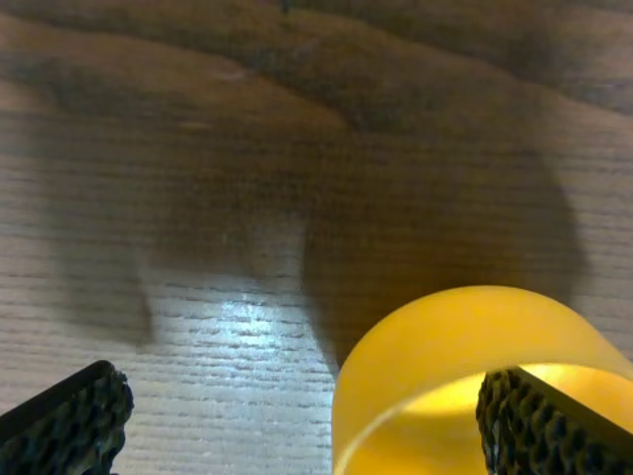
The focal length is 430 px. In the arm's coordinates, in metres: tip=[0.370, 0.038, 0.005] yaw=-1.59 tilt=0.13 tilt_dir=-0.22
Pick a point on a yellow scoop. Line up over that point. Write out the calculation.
Yellow scoop: at (472, 330)
Going straight down, the gripper lands at: (303, 349)
Offset right in the image: about 0.030 m
Offset up in the image: about 0.022 m
Image right, in the arm's axes = (cos(yaw), sin(yaw)) = (cos(-1.59), sin(-1.59)) = (-0.019, -1.000)
Image up, in the arm's axes = (-sin(yaw), cos(yaw)) = (1.000, -0.019)
Move = offset right * image right + offset up * image up = 0.030 * (-0.019, -1.000) + 0.022 * (1.000, -0.019) = (0.021, -0.030) m
New position = tip + move = (0.370, 0.038) + (0.021, -0.030) = (0.391, 0.008) m
Length of the move = sqrt(0.021^2 + (-0.030)^2) = 0.037 m
Lined up to begin with (within 0.02 m)? 0.037 >= 0.02, so no
